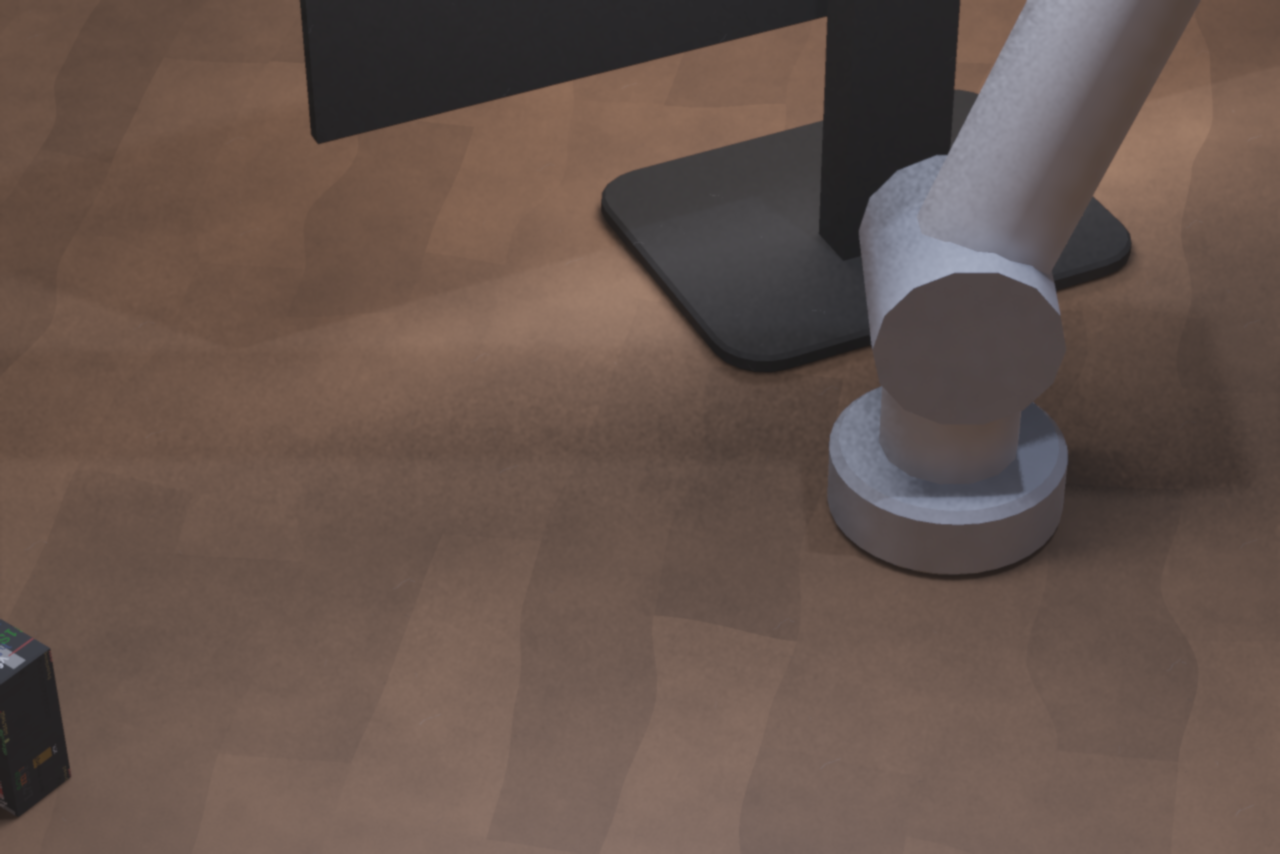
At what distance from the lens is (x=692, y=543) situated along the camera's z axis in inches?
51.77

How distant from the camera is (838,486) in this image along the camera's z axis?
130.6 cm

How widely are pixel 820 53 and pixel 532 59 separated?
0.316 m

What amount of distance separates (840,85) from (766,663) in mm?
299

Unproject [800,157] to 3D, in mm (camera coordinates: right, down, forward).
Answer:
(80, -134, 1532)

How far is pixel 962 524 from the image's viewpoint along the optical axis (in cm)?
127.6

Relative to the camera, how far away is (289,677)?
1250 millimetres

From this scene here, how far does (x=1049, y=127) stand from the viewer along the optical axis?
1.183m

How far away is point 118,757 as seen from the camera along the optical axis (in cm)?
121.4

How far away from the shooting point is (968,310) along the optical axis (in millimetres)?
1219

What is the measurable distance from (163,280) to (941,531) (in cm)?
41.5

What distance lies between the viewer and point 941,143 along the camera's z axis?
1.446 meters

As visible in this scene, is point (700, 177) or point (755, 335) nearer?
point (755, 335)

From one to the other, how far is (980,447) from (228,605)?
1.047 ft

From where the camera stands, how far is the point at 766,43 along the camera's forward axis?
5.370 ft

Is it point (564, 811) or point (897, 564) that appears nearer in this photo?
point (564, 811)

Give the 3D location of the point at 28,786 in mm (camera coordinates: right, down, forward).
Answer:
(-235, 138, 1185)

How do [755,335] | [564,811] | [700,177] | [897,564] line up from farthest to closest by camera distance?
1. [700,177]
2. [755,335]
3. [897,564]
4. [564,811]

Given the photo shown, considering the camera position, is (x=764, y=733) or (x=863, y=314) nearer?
(x=764, y=733)

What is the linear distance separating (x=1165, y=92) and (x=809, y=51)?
187 millimetres

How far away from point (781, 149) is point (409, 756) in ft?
1.476

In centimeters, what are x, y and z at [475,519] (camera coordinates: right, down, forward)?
(-7.1, 4.0, 132.8)

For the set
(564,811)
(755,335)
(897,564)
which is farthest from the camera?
(755,335)
